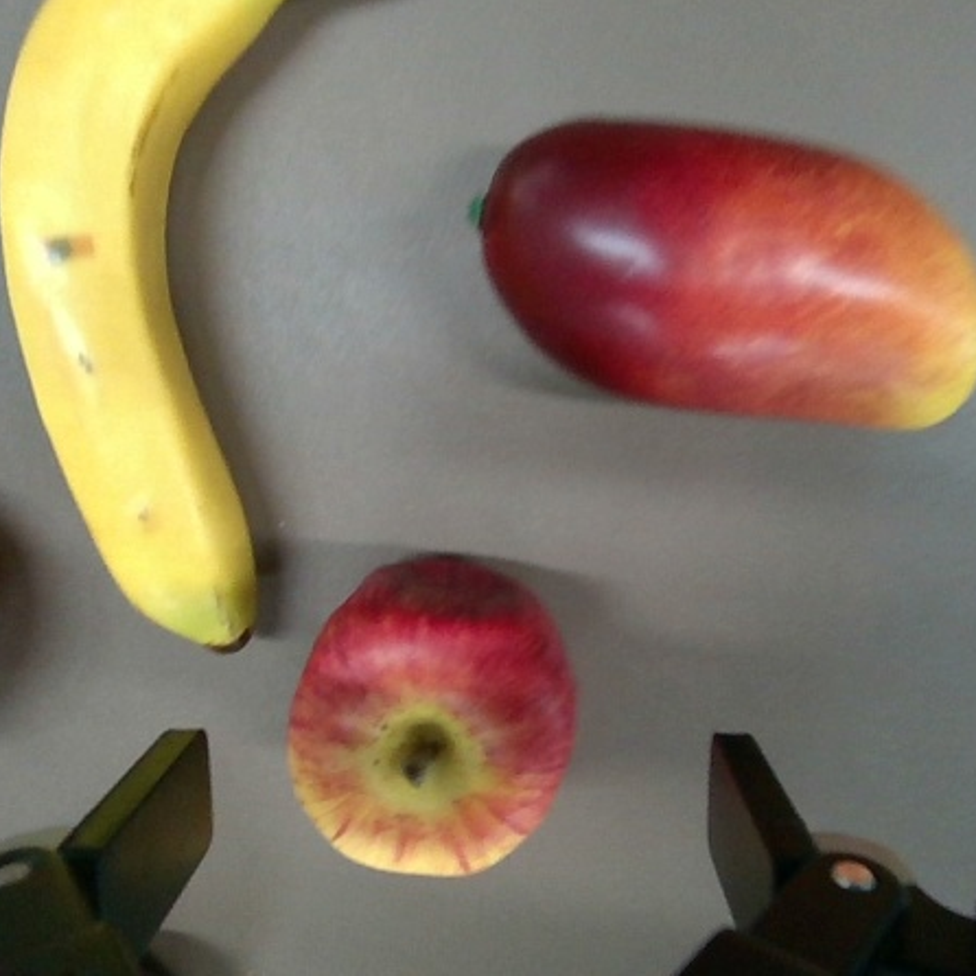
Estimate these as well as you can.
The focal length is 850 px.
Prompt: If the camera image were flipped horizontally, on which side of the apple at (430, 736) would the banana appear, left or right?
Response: right

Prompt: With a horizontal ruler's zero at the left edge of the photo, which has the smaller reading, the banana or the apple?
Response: the banana

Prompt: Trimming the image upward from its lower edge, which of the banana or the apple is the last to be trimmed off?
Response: the banana

